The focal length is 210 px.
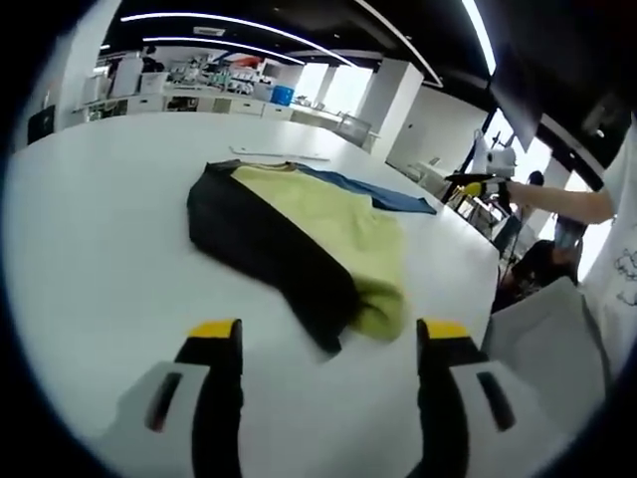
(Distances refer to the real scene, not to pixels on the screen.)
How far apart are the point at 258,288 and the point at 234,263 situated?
1.47 inches

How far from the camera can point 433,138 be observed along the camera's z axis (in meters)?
4.18

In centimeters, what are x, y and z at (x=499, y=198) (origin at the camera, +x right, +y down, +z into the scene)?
(40.2, -8.1, 36.3)

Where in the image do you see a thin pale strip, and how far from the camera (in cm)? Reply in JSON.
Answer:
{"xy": [279, 152], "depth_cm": 51.9}

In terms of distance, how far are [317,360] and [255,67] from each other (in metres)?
6.59

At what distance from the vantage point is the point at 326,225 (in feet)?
0.96

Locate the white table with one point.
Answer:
[90, 229]

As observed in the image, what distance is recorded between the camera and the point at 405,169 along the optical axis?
4.80 meters

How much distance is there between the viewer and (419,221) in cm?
47.3

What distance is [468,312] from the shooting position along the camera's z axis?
10.00 inches

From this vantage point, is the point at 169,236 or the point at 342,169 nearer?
the point at 169,236

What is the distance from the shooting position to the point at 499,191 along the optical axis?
342mm

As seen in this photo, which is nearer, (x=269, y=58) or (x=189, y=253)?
(x=189, y=253)

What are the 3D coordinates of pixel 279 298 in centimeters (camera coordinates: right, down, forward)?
(-4.4, 5.9, 18.1)

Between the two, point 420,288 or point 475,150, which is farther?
point 475,150

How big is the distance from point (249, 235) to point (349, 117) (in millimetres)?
3157

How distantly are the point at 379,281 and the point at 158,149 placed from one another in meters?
0.50

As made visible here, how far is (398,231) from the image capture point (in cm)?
35.3

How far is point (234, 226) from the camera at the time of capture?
0.21 metres
